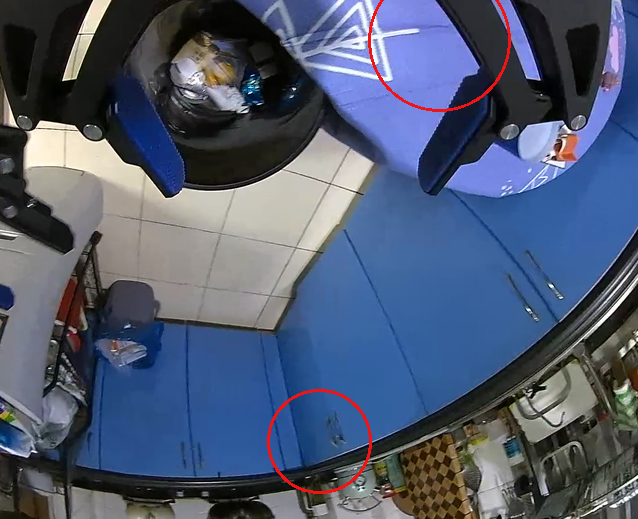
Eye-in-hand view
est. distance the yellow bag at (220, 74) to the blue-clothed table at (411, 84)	0.334 m.
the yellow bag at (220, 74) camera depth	0.373 m.
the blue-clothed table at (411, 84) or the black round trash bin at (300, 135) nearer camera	The blue-clothed table.
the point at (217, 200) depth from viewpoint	0.874 m.
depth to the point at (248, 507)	0.870 m.
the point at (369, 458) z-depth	0.679 m.
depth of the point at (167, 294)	1.106 m.
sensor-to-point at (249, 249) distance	1.059 m.
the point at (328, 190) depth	0.962 m.
